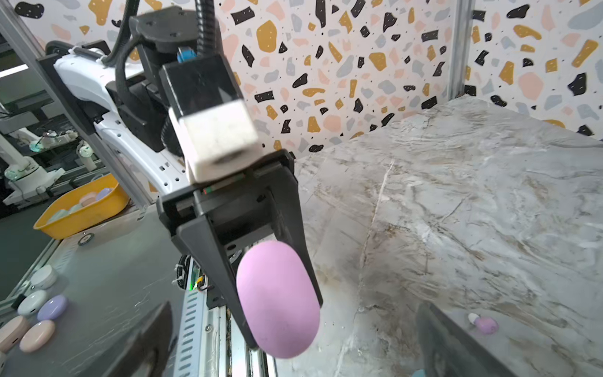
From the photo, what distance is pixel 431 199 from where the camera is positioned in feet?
1.60

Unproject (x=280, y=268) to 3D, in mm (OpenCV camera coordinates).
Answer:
(-12, 43, 143)

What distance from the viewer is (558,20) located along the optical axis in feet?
1.66

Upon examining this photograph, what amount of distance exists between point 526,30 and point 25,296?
1250mm

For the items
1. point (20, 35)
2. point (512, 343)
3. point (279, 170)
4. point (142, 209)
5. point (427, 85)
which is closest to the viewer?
point (279, 170)

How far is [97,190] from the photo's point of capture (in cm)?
75.7

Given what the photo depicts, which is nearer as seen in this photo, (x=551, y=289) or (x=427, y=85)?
(x=551, y=289)

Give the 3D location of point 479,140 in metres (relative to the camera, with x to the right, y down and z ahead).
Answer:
(0.414, -0.106, 0.586)

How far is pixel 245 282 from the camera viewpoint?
141 mm

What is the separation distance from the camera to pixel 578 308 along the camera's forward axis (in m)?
0.32

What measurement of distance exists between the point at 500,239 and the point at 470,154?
225 millimetres

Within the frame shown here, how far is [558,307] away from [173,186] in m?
0.54

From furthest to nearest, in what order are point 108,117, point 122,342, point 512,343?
point 108,117
point 512,343
point 122,342

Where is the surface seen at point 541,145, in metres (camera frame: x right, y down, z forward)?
(0.499, -0.085, 0.526)

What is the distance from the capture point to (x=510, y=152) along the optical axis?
0.53 m

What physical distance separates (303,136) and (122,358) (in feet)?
2.37

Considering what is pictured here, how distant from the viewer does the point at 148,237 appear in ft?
1.97

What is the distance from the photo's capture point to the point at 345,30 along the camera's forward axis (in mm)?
636

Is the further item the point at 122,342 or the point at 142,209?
the point at 142,209

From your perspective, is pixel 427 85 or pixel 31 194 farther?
pixel 31 194

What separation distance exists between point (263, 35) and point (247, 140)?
0.60 meters

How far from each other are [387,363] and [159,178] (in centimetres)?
40.3

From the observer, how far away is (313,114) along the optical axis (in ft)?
2.41
